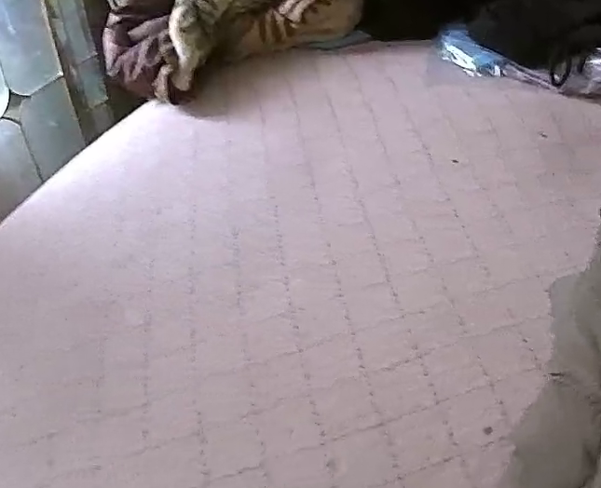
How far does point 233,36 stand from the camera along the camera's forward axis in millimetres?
671

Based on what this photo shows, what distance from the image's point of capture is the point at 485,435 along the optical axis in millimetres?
283

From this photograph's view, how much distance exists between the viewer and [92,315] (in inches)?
16.33

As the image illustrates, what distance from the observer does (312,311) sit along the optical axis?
376 millimetres

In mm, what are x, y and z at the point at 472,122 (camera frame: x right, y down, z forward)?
(161, -122, 533)

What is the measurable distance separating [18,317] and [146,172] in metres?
0.192

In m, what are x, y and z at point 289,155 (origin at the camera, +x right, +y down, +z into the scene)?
(-0.013, -0.082, 0.529)

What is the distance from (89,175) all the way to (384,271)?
35.7cm

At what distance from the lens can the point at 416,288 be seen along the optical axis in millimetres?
378

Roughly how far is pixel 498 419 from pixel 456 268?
0.126 m

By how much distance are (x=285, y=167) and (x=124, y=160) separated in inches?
7.54

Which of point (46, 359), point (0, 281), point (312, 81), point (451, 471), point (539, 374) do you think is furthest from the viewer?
point (312, 81)

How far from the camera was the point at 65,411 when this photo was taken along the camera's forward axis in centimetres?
34.8

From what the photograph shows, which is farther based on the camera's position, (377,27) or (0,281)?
(377,27)

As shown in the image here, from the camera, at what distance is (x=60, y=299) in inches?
17.23

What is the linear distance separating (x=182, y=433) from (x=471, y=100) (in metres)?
0.430

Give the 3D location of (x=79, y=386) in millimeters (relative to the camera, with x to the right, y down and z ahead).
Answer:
(-155, 87, 363)

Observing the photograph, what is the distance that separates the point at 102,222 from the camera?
0.508 metres

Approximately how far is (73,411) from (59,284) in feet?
0.459

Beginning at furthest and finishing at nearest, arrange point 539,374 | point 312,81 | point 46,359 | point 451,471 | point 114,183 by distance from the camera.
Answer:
point 312,81 > point 114,183 > point 46,359 > point 539,374 > point 451,471

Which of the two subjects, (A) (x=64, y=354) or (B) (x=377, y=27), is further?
(B) (x=377, y=27)

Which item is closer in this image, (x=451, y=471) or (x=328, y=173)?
(x=451, y=471)

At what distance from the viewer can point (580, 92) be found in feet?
1.850
